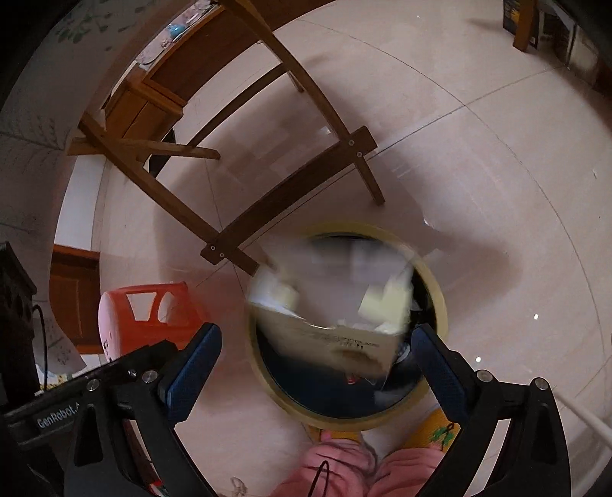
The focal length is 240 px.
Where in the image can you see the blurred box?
[328, 329]

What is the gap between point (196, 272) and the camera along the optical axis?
30.29 inches

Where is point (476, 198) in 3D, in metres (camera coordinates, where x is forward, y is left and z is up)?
(0.407, -0.347, 0.137)

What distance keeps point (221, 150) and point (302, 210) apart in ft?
1.72

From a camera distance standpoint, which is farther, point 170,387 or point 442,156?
point 442,156

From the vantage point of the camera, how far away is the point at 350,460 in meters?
0.34

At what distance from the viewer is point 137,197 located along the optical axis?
118.1cm

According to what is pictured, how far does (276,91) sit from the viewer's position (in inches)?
30.01

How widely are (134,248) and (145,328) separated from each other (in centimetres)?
87.4

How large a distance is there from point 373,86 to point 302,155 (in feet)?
1.06

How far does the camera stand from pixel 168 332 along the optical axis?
53.6 cm

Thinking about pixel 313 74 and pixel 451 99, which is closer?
pixel 451 99

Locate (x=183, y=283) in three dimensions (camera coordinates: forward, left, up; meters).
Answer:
(0.798, 0.498, -0.081)

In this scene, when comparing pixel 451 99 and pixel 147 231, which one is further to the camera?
pixel 147 231

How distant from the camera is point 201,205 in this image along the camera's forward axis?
81.2 centimetres

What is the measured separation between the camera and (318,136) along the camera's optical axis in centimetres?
64.2

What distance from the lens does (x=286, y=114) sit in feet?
2.34

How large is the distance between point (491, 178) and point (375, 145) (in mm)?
288
